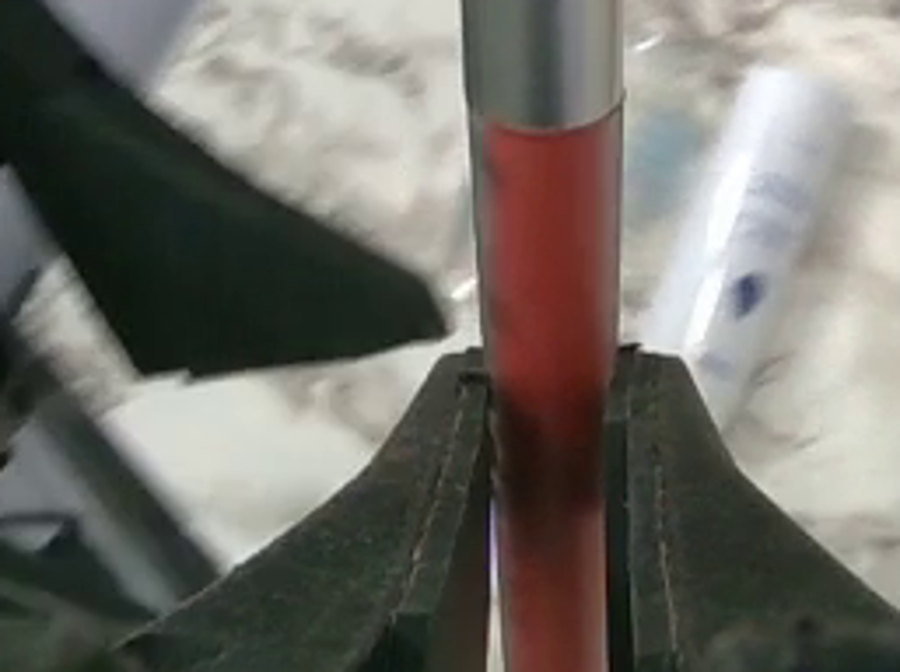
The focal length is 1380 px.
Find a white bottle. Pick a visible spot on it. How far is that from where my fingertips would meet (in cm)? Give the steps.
Where the fingertips would meet: pixel (580, 389), depth ≈ 14.9 cm
White bottle: pixel (751, 215), depth ≈ 47.0 cm
Ahead = object depth - fingertip depth = 47.0 - 14.9 = 32.1 cm
Right of the fingertips ≈ 4.6 cm
Down from the fingertips ≈ -1.7 cm
Total distance = sqrt(ahead^2 + right^2 + down^2) = sqrt(32.1^2 + 4.6^2 + (-1.7)^2) = 32.5 cm
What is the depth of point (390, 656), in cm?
7.3
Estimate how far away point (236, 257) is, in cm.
25.5
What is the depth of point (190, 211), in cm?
25.2
